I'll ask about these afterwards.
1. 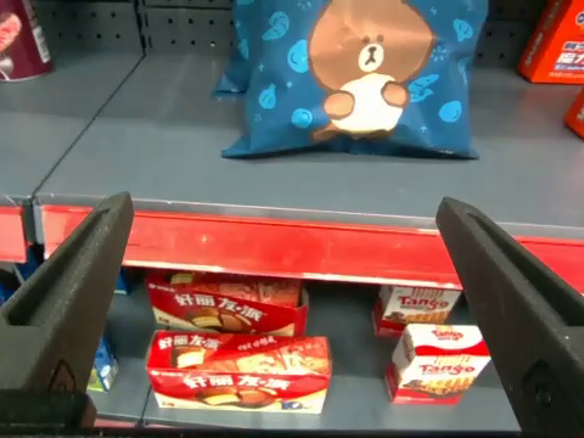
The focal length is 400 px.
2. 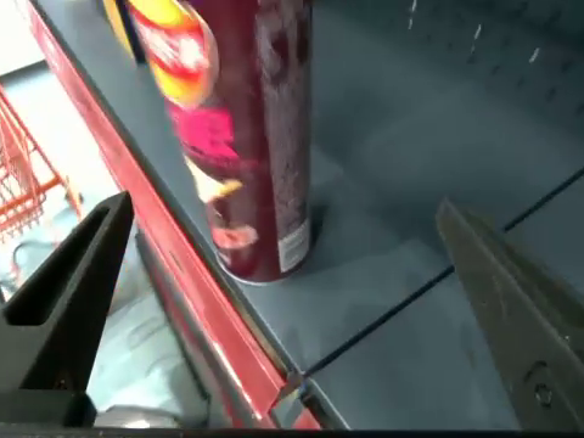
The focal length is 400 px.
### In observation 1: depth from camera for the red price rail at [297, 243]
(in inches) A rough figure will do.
The red price rail at [297, 243] sits about 11 in away.

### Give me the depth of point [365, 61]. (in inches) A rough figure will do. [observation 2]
The camera is 17 in from point [365, 61].

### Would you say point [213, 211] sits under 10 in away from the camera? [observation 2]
Yes.

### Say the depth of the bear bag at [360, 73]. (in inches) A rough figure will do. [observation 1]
About 12 in.

